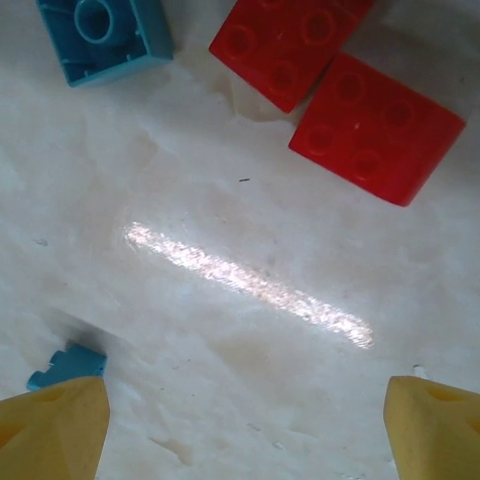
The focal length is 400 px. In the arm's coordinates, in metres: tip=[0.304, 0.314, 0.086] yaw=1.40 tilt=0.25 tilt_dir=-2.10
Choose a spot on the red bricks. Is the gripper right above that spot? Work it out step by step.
Red bricks: at (375, 126)
Spot straight below the gripper: (288, 268)
Gap right in the picture ≈ 0.027 m
Gap up in the picture ≈ 0.057 m
Picture right, in the arm's axes = (cos(yaw), sin(yaw)) = (cos(1.40), sin(1.40)) = (0.170, 0.985)
Picture up, in the arm's axes = (-sin(yaw), cos(yaw)) = (-0.985, 0.170)
Move = gap right × picture right + gap up × picture up = 0.027 × (0.170, 0.985) + 0.057 × (-0.985, 0.170) = (-0.052, 0.036) m
New position = tip + move = (0.304, 0.314) + (-0.052, 0.036) = (0.252, 0.350) m
Length of the move = √((-0.052)² + 0.036²) = 0.063 m
Lined up (within 0.02 m)? 0.063 ≥ 0.02, so no
